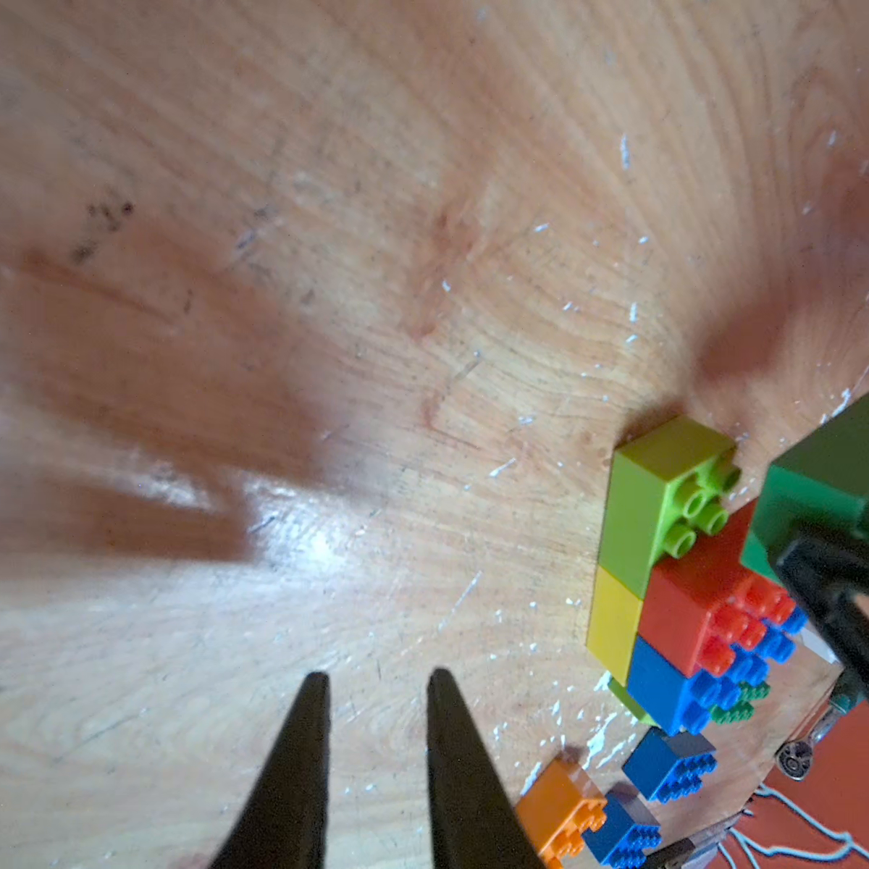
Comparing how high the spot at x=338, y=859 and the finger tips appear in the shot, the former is lower.
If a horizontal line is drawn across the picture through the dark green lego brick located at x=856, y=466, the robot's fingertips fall below it.
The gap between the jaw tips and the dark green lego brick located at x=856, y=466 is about 13.9 centimetres.
